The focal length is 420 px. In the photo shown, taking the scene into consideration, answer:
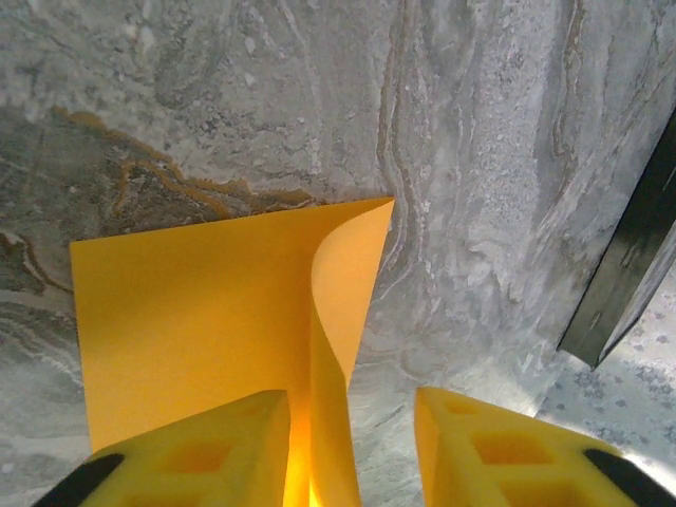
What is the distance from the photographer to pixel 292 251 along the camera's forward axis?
0.118 metres

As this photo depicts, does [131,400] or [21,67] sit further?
[131,400]

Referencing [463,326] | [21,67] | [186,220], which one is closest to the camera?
[21,67]

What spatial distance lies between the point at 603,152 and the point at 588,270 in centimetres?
17.2

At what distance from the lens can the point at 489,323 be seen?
10.90 inches

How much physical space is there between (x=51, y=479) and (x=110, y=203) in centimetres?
7.3

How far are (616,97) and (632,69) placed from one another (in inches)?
0.69

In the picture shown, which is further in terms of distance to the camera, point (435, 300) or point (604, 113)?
point (604, 113)

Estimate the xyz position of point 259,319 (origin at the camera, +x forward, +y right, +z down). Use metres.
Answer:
(0.118, -0.024, 0.019)

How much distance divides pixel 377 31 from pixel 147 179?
69mm

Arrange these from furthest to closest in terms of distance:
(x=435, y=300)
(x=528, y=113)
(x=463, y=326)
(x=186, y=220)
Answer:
(x=463, y=326)
(x=435, y=300)
(x=528, y=113)
(x=186, y=220)

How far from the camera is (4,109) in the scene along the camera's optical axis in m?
0.065

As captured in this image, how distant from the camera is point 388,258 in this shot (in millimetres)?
159

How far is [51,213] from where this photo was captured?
3.00 inches

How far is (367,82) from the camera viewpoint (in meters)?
0.113

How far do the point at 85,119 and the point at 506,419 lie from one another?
9.1cm

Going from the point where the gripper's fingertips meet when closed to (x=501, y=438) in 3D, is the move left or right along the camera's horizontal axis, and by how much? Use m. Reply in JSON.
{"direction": "right", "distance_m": 0.026}

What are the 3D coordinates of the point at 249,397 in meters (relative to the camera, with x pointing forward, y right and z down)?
(0.084, -0.019, 0.029)

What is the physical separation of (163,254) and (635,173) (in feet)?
1.353

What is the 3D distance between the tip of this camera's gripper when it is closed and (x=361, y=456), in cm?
16.0

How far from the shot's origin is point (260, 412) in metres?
0.077

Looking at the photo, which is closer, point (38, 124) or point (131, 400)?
point (38, 124)

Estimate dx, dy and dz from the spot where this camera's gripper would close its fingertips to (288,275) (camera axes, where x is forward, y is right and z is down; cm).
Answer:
(2.7, -1.7, -2.9)

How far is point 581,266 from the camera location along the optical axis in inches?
15.09

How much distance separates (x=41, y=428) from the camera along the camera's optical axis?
9.4 centimetres

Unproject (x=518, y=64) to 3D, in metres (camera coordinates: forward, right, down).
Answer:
(0.160, 0.068, -0.074)

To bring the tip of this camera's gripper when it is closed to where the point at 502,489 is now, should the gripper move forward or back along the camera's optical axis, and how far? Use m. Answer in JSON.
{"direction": "back", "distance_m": 0.038}
